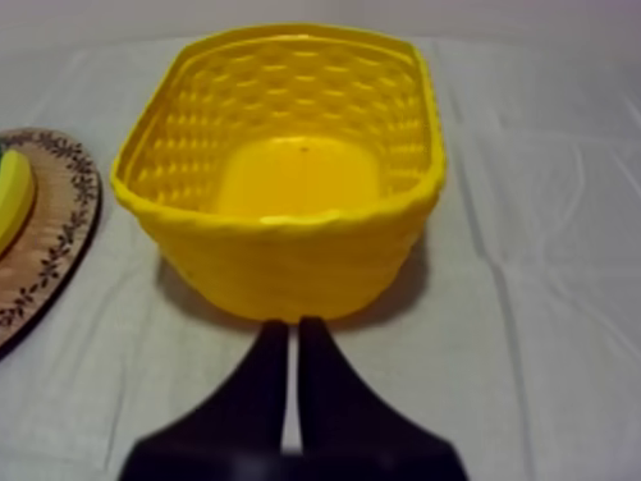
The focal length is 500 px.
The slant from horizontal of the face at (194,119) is 76°.
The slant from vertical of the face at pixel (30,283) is 83°.
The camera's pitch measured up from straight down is 42°.
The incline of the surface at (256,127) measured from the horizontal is 77°.
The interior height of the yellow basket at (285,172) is 11 centimeters.
